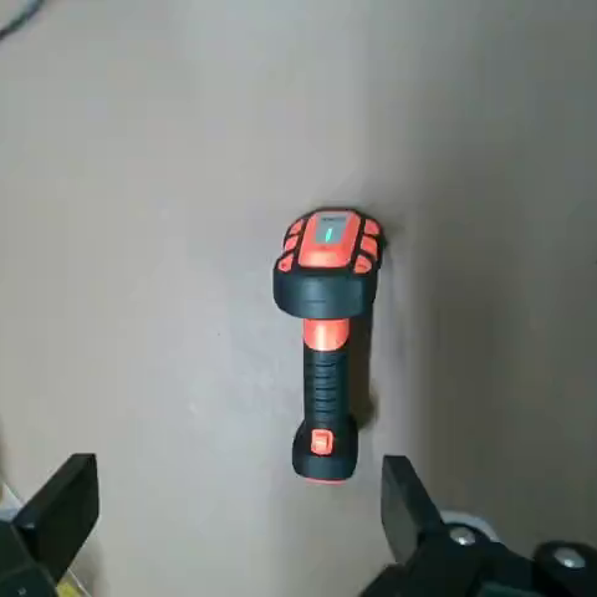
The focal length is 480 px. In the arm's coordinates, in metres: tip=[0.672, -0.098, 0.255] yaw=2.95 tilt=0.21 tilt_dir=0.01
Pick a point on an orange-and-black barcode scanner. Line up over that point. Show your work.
Orange-and-black barcode scanner: at (326, 336)
Where the gripper would land: (314, 335)
Gap right in the picture ≈ 0.008 m
Gap up in the picture ≈ 0.000 m
Picture right, in the arm's axes = (cos(yaw), sin(yaw)) = (cos(2.95), sin(2.95)) = (-0.982, 0.190)
Picture up, in the arm's axes = (-sin(yaw), cos(yaw)) = (-0.190, -0.982)
Move = gap right * picture right + gap up * picture up = 0.008 * (-0.982, 0.190) + 0.000 * (-0.190, -0.982) = (-0.008, 0.002) m
New position = tip + move = (0.672, -0.098) + (-0.008, 0.002) = (0.664, -0.096) m
Length of the move = sqrt((-0.008)^2 + 0.002^2) = 0.008 m
Already lined up (within 0.02 m)? 0.008 < 0.02, so yes
